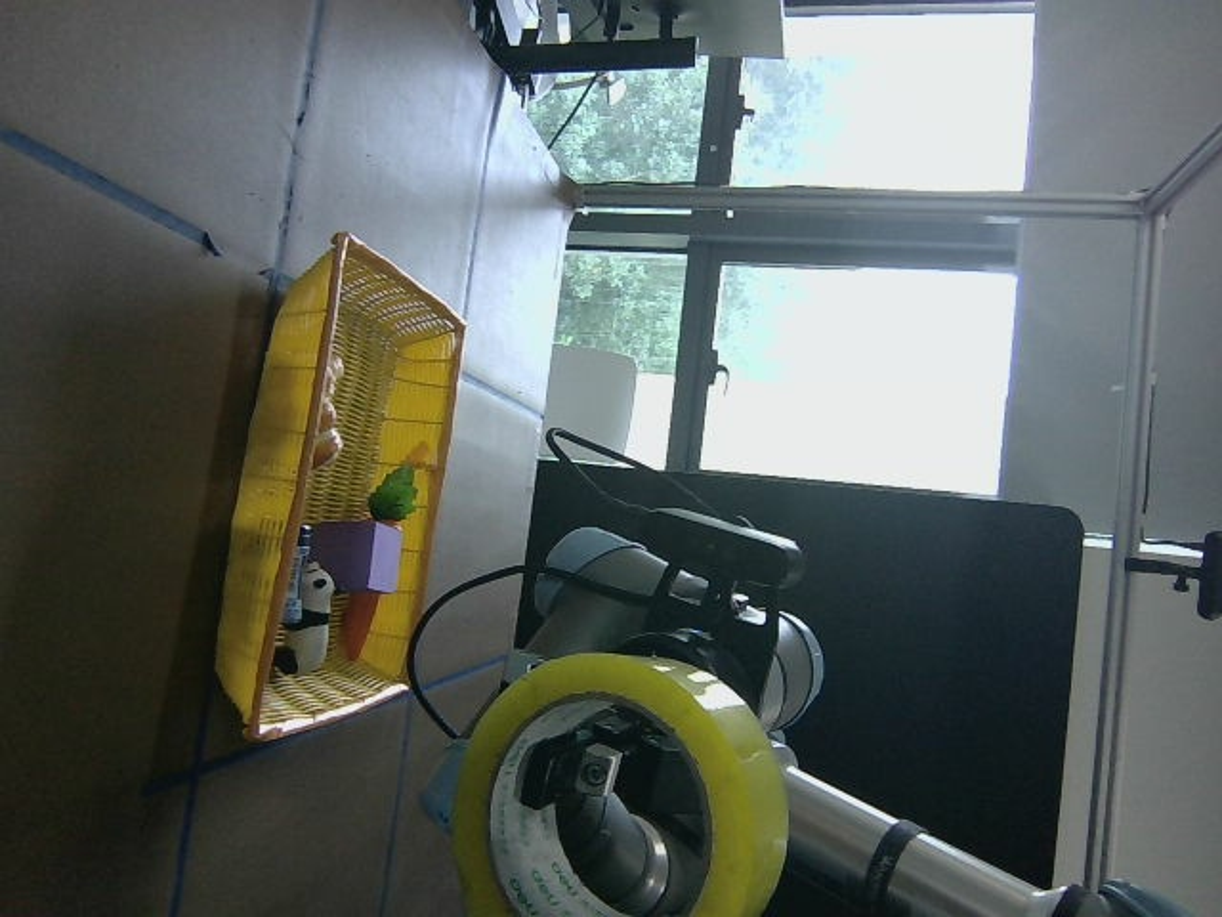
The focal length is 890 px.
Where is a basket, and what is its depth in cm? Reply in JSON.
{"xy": [354, 306], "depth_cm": 83.4}
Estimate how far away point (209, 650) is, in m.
0.684
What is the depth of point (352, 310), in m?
0.834
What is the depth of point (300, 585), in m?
0.704
